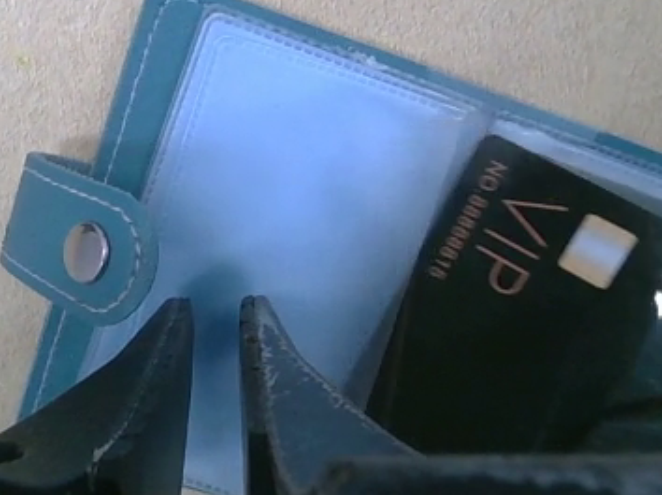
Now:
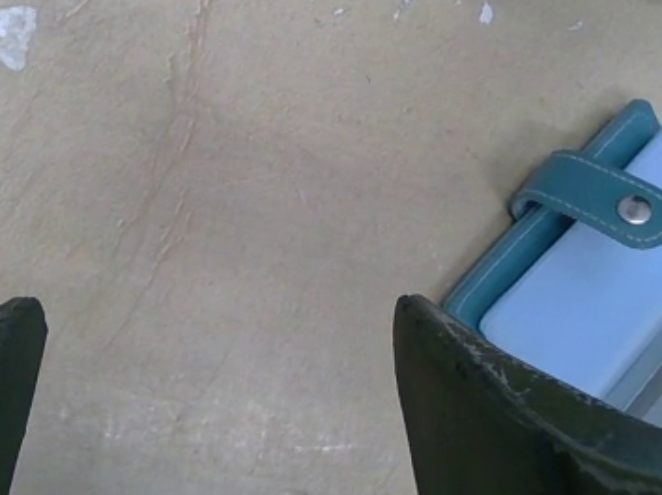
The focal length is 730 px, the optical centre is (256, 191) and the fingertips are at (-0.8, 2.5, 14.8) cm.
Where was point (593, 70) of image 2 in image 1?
out of view
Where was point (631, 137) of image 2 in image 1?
[169, 53]
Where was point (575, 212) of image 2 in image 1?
[27, 275]
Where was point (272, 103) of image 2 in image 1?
out of view
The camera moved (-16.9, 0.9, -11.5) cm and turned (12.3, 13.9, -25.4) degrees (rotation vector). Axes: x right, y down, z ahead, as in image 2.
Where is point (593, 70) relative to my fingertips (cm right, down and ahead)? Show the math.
Same point in image 1: out of view, so can't triangulate
Depth by eye ~ 25.6 cm
Right of the camera = (x - centre x) * depth / focal length = (593 - 256) * 25.6 / 730 = 11.8 cm
Down from the camera = (y - centre y) * depth / focal length = (70 - 191) * 25.6 / 730 = -4.2 cm
From the fingertips = (right, down, depth) - fingertips = (11.8, -4.2, 25.6) - (-0.8, 2.5, 14.8) = (12.6, -6.7, 10.8) cm
If I closed now, would that point be between the fingertips? no
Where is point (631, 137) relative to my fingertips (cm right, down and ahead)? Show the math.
Same point in image 1: (169, 53)
Lens distortion: small
Without the rotation = (169, 53) rotated by (-12.3, -13.9, 25.4) degrees = (27, 140)
Disparity in x = 27 - 631 = -604 px
Pixels from centre = 27 - 256 = -229 px
Depth = (focal length * move right - pixels from centre * move ahead) / disparity = (730 * (-16.9) - (-229) * (-11.5)) / (-604) = (-12337 - 2633.5) / (-604) = -14970.5 / (-604) = 24.8 cm
Right of the camera = (x - centre x) * depth / focal length = (631 - 256) * 24.8 / 730 = 12.7 cm
Down from the camera = (y - centre y) * depth / focal length = (137 - 191) * 24.8 / 730 = -1.8 cm
From the fingertips = (right, down, depth) - fingertips = (12.7, -1.8, 24.8) - (-0.8, 2.5, 14.8) = (13.5, -4.3, 10.0) cm
If I closed now, would that point be between the fingertips? no
